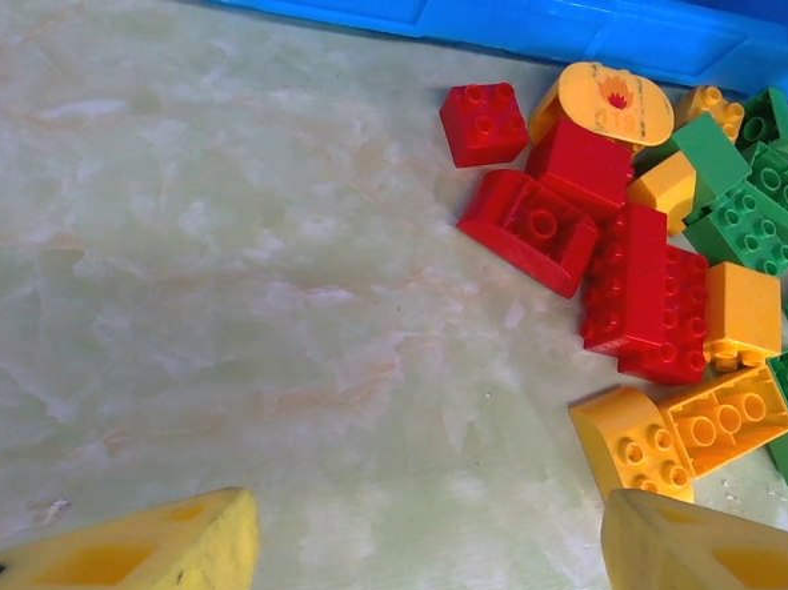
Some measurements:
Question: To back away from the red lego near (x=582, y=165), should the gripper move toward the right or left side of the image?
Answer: left

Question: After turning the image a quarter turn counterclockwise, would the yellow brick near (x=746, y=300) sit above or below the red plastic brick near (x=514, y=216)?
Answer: above

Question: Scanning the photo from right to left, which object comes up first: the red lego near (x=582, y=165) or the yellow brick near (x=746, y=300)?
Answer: the yellow brick

